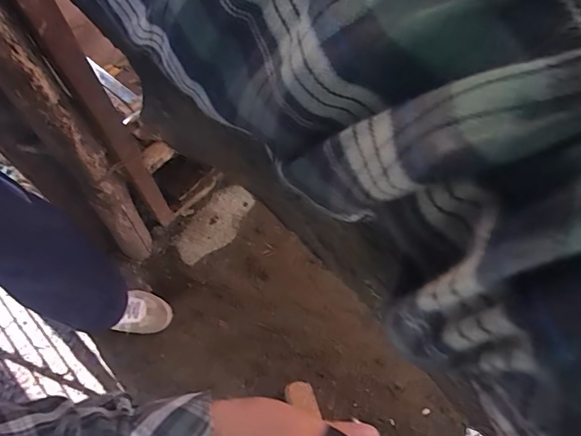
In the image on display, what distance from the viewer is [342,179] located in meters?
0.080

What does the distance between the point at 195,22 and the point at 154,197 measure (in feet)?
3.087

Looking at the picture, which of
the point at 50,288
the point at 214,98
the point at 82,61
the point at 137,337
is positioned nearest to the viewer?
the point at 214,98

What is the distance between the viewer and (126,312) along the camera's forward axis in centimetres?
106.5

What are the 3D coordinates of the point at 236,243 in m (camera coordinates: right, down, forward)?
(-0.165, 0.078, 1.219)

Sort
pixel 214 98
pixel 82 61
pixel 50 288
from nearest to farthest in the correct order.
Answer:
pixel 214 98
pixel 82 61
pixel 50 288

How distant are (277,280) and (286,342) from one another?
0.180m

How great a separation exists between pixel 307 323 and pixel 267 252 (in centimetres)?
24.0

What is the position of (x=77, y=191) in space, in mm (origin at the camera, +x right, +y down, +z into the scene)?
(-438, -55, 828)

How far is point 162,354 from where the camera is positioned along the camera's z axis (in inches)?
41.81

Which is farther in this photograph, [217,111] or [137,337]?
[137,337]

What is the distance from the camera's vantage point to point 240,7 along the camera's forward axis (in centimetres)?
9.7

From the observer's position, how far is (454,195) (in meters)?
0.057

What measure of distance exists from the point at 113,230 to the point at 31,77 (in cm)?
49.6

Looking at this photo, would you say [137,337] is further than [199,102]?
Yes

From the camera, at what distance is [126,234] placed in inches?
39.48

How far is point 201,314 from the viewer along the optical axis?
1.123 meters

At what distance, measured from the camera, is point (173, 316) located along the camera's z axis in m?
1.104

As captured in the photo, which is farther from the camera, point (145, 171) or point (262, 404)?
point (145, 171)

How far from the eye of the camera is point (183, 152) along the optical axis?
18.1 cm

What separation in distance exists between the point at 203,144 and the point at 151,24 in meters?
0.053

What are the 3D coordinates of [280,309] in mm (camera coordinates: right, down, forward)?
(-29, 263, 1157)

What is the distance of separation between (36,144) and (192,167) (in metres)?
0.616
